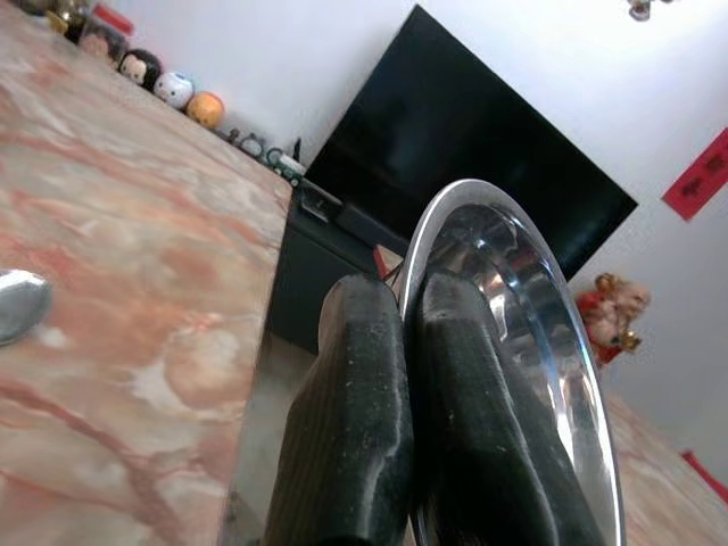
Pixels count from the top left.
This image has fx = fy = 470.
sensor-to-point at (262, 240) distance:
570mm
lens-to-point at (129, 520) distance:
207mm
distance the point at (129, 520) to the point at (640, 462):
856mm
the point at (38, 454) camera range:
206mm
3D dist the point at (209, 234) to the point at (152, 290):
151mm
the point at (640, 462) distance to camera:
799mm
the point at (107, 325) depth estimate:
296mm
